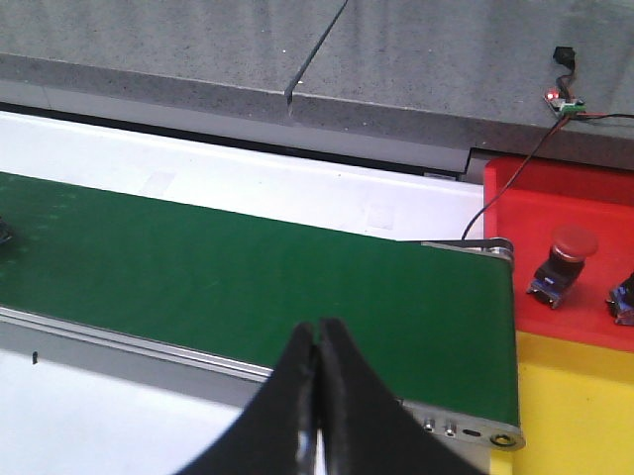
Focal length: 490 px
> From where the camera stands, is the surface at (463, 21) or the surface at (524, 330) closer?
The surface at (524, 330)
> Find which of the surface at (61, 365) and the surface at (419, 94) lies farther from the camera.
The surface at (419, 94)
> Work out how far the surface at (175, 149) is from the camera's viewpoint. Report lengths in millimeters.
653 mm
